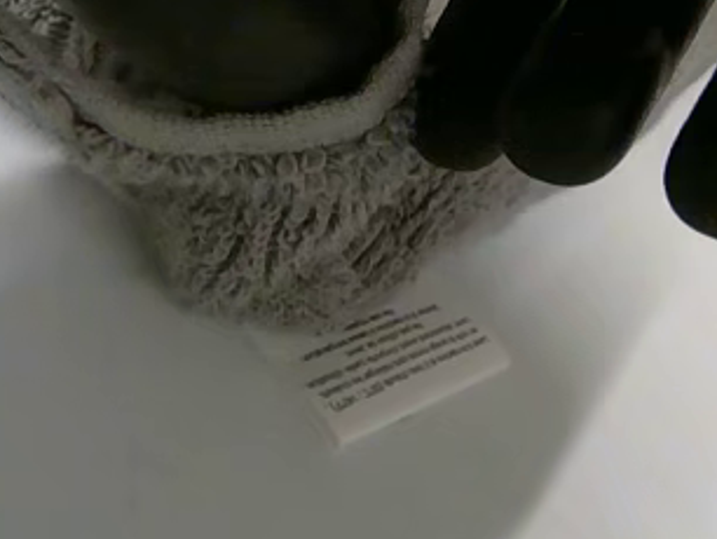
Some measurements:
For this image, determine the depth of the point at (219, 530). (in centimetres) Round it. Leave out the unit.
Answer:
12
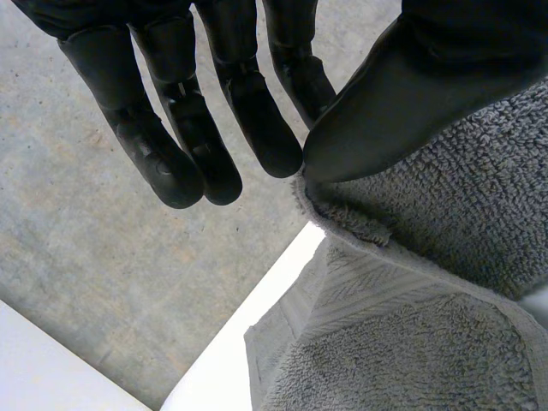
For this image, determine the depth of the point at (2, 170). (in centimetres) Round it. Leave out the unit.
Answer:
59
